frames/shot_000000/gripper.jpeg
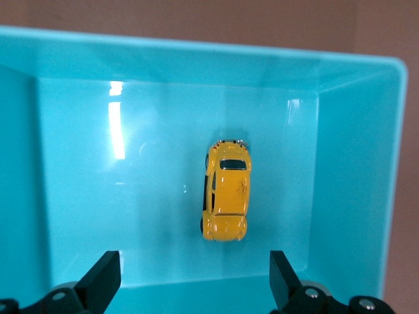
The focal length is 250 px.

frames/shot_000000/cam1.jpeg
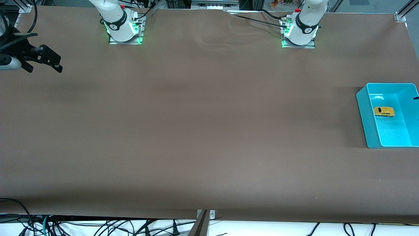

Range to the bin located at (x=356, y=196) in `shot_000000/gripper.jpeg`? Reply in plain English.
The distance between the lens and the bin located at (x=356, y=196) in `shot_000000/gripper.jpeg` is 239 mm.
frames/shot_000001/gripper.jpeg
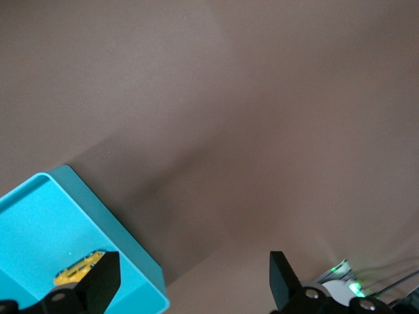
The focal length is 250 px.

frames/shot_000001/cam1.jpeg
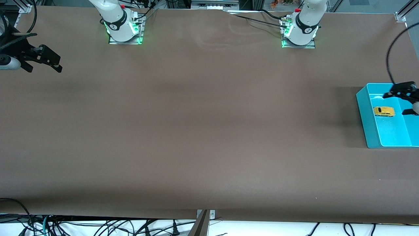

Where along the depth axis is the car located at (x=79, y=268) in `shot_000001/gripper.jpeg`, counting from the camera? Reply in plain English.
Looking through the camera, the car located at (x=79, y=268) in `shot_000001/gripper.jpeg` is about 481 mm away.
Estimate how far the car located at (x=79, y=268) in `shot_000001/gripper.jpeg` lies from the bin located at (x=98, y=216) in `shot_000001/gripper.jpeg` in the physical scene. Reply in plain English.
Taking depth into account, the bin located at (x=98, y=216) in `shot_000001/gripper.jpeg` and the car located at (x=79, y=268) in `shot_000001/gripper.jpeg` are 139 mm apart.
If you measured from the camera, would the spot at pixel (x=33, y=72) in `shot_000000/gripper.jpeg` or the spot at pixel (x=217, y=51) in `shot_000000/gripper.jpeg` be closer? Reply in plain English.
Comparing the spot at pixel (x=33, y=72) in `shot_000000/gripper.jpeg` with the spot at pixel (x=217, y=51) in `shot_000000/gripper.jpeg`, the nearer to the camera is the spot at pixel (x=217, y=51) in `shot_000000/gripper.jpeg`.
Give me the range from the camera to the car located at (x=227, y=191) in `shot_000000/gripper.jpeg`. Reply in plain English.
From where the picture was taken, the car located at (x=227, y=191) in `shot_000000/gripper.jpeg` is about 239 mm away.
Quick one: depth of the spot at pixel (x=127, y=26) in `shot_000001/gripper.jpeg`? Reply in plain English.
The z-distance from the camera to the spot at pixel (x=127, y=26) in `shot_000001/gripper.jpeg` is 432 mm.
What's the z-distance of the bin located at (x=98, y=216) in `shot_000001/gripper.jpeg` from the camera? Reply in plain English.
The photo places the bin located at (x=98, y=216) in `shot_000001/gripper.jpeg` at a depth of 428 mm.
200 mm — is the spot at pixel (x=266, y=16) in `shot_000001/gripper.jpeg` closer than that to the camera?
no
